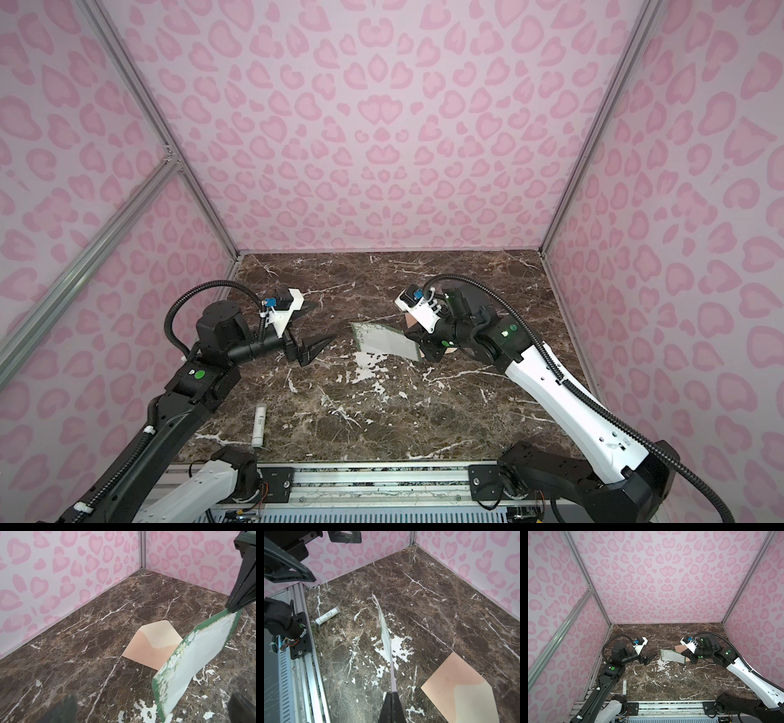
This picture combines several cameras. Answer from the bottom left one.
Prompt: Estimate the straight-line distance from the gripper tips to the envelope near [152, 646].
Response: Around 16.1in.

